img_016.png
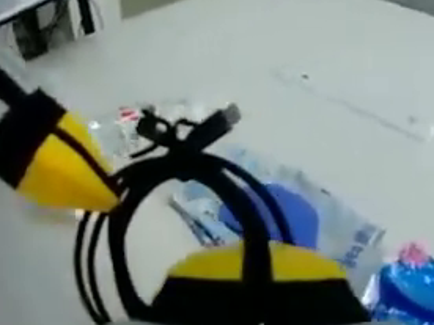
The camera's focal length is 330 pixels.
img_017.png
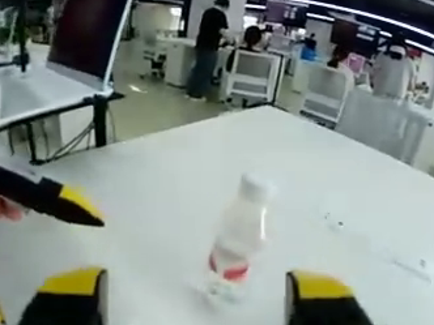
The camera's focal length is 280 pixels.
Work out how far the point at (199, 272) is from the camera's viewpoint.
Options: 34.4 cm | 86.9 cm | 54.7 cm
34.4 cm
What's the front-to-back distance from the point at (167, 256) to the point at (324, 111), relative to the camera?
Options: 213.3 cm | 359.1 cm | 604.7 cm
213.3 cm
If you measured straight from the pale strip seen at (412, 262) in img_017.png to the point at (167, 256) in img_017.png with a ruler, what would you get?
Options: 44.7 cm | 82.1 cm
44.7 cm
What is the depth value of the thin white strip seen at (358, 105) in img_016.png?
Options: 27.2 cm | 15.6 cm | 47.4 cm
47.4 cm
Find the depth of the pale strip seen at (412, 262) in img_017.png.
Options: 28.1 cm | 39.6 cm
39.6 cm
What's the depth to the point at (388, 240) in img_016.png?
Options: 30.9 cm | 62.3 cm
30.9 cm
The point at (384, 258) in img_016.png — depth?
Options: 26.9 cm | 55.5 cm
26.9 cm
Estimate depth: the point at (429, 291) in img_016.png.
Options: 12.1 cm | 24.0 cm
24.0 cm
